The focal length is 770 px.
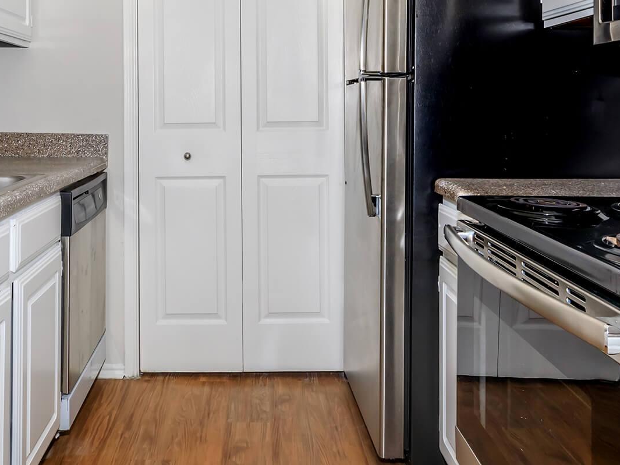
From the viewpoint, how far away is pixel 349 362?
122 inches

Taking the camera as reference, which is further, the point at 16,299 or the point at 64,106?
the point at 64,106

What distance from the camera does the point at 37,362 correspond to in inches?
88.6

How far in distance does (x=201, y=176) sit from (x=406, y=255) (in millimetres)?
1308

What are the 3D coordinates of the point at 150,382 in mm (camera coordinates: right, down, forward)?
(-662, 623, 3296)

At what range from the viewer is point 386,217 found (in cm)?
232

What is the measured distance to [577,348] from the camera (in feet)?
3.52

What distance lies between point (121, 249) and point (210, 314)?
468 millimetres

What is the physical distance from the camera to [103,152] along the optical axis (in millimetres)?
3304

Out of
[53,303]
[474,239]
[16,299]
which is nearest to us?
[474,239]

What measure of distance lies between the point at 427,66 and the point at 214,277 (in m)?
1.53

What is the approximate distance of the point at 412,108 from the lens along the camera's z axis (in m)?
2.22

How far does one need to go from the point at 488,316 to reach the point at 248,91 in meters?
2.04

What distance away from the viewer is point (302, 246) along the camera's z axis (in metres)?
3.33

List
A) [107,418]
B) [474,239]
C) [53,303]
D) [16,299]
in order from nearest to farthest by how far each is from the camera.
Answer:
[474,239] < [16,299] < [53,303] < [107,418]

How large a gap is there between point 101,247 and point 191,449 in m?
0.97

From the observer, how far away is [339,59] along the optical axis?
10.6ft

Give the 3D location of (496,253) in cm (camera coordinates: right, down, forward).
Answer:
(35, 4, 141)

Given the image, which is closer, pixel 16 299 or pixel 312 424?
pixel 16 299

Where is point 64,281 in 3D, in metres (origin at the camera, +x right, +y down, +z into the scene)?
(-0.80, 0.16, 2.58)

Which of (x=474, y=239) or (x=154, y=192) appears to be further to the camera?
(x=154, y=192)

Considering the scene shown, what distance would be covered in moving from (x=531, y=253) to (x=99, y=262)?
2219 mm

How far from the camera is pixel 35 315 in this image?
2225mm
